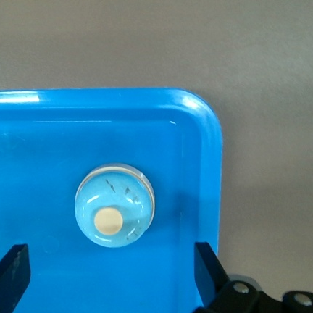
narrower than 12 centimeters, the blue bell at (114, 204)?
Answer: yep
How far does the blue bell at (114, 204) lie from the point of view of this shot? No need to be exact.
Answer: ~8 inches
